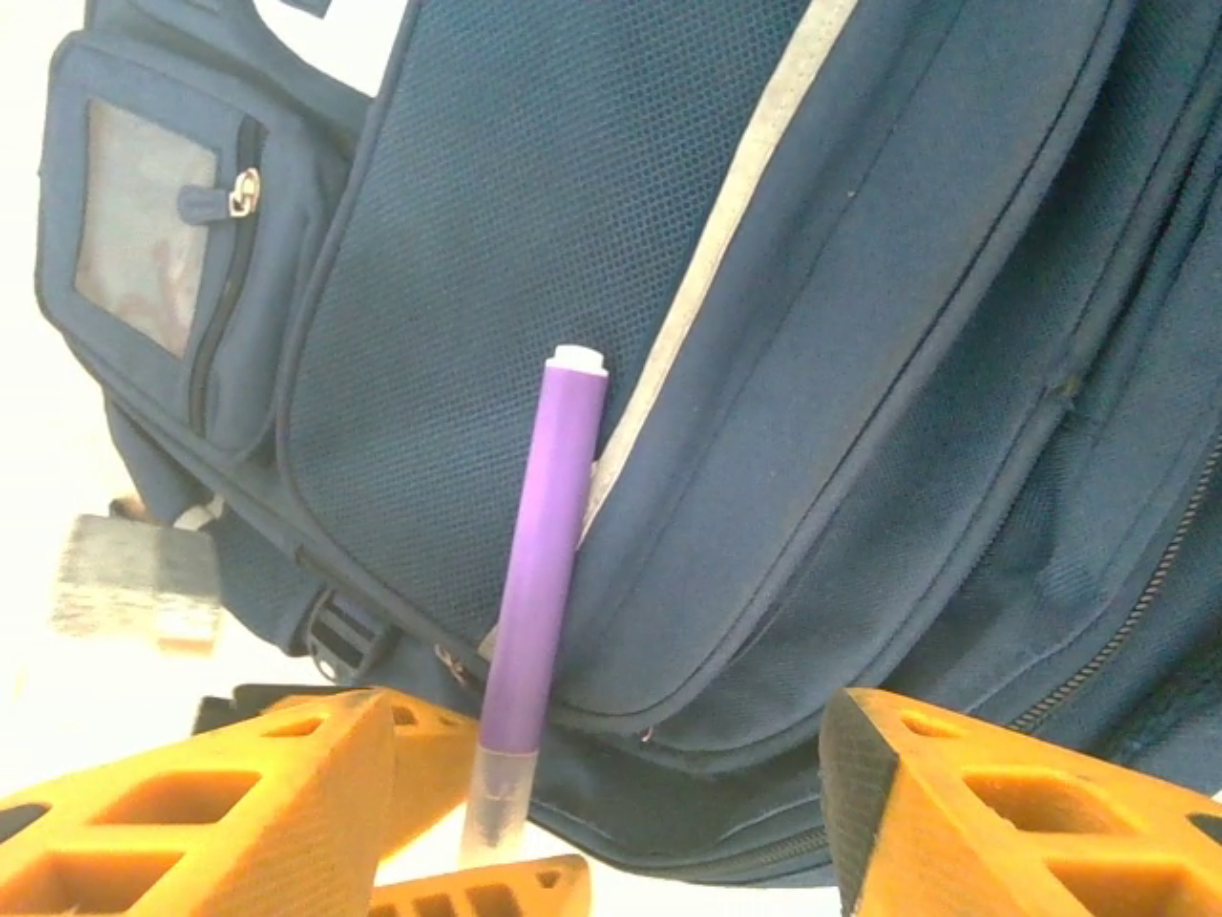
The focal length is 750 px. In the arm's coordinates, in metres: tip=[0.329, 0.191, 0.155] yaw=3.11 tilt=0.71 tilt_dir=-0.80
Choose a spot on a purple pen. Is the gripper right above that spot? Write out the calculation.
Purple pen: at (533, 575)
Going straight down, the gripper lands at: (811, 612)
Error right in the image ~ -0.062 m
Error up in the image ~ 0.004 m
Image right, in the arm's axes = (cos(yaw), sin(yaw)) = (cos(3.11), sin(3.11)) = (-1.000, 0.032)
Image up, in the arm's axes = (-sin(yaw), cos(yaw)) = (-0.032, -1.000)
Move = error right * image right + error up * image up = -0.062 * (-1.000, 0.032) + 0.004 * (-0.032, -1.000) = (0.062, -0.006) m
New position = tip + move = (0.329, 0.191) + (0.062, -0.006) = (0.391, 0.185) m
Length of the move = sqrt(0.062**2 + (-0.006)**2) = 0.062 m
Lined up (within 0.02 m)? 0.062 >= 0.02, so no
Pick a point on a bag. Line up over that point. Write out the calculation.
Bag: at (862, 287)
Going straight down, the gripper lands at: (811, 612)
Error right in the image ~ 0.013 m
Error up in the image ~ 0.067 m
Image right, in the arm's axes = (cos(yaw), sin(yaw)) = (cos(3.11), sin(3.11)) = (-1.000, 0.032)
Image up, in the arm's axes = (-sin(yaw), cos(yaw)) = (-0.032, -1.000)
Move = error right * image right + error up * image up = 0.013 * (-1.000, 0.032) + 0.067 * (-0.032, -1.000) = (-0.015, -0.067) m
New position = tip + move = (0.329, 0.191) + (-0.015, -0.067) = (0.314, 0.124) m
Length of the move = sqrt((-0.015)**2 + (-0.067)**2) = 0.069 m
Lined up before the move (within 0.02 m)? 0.069 >= 0.02, so no
